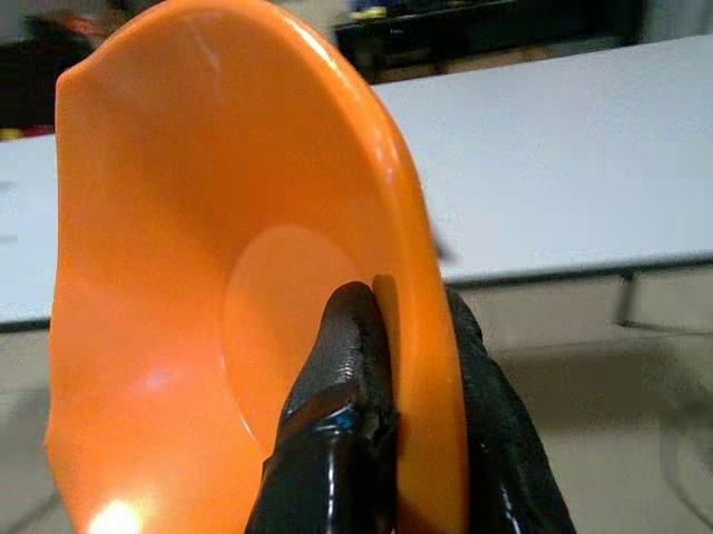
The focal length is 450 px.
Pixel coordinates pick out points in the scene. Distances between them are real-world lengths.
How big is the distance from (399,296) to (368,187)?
0.019 metres

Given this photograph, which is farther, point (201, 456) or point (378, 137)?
point (201, 456)

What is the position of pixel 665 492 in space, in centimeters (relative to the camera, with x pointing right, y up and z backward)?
(55.2, -40.8, -81.4)

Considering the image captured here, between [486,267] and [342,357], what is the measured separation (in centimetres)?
31.7

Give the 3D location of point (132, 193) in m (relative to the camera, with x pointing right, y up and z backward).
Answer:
(-0.075, 0.024, -0.151)

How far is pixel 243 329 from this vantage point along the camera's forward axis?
0.518 feet

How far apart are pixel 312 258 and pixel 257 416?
0.069 metres

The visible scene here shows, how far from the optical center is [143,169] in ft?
0.475

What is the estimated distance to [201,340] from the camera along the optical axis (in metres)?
0.169

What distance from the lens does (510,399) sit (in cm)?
6.4

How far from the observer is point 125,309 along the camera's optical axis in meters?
0.170

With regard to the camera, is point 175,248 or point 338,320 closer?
point 338,320

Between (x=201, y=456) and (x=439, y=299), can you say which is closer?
(x=439, y=299)

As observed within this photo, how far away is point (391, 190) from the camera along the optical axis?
63mm

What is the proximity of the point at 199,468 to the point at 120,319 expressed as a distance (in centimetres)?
6.3

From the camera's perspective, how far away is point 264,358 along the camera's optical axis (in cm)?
15.0

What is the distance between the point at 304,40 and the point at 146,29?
49mm

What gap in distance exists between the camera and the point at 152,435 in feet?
0.561

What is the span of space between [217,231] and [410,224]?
10.3 cm

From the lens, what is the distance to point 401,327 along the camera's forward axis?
0.205 feet

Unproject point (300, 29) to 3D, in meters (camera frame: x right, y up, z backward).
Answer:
(-0.009, 0.038, -0.074)
